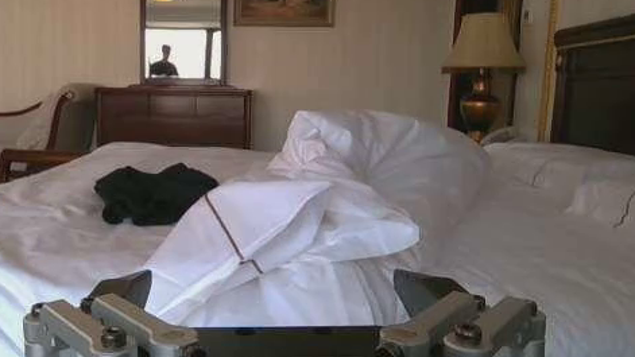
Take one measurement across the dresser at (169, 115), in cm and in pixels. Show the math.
Real span ≈ 109.9 cm
Edges: (97, 114), (249, 117)
Span in the image = √((249 - 97)² + (117 - 114)²) = 152 px
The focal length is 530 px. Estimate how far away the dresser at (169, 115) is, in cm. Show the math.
Distance from the camera = focal length · real span / span in the image = 530 · 109.9 / 152 = 383.2 cm
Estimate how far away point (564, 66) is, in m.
2.36
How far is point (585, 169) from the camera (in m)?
1.63
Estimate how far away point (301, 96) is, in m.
4.22
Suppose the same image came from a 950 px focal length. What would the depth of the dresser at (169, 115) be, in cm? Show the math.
Distance from the camera = focal length · real span / span in the image = 950 · 109.9 / 152 = 686.9 cm
